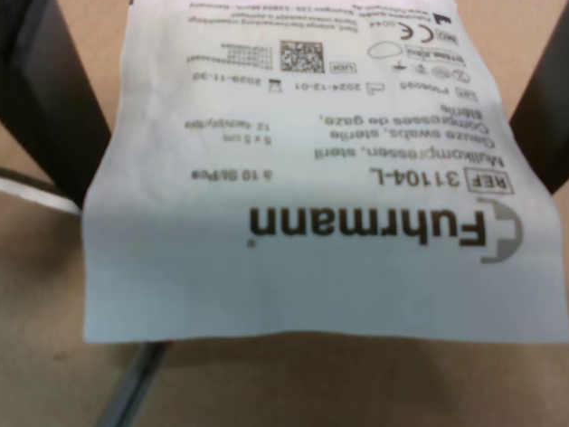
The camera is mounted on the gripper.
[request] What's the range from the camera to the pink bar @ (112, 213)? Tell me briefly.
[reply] This photo doesn't show any pink bar.
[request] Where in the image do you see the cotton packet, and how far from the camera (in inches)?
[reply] (312, 177), 3.4 in
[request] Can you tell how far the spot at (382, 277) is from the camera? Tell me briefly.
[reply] Its depth is about 3.3 in.
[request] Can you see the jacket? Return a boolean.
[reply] False
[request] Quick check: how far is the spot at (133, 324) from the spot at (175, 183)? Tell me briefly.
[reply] Roughly 0.9 in in a straight line.
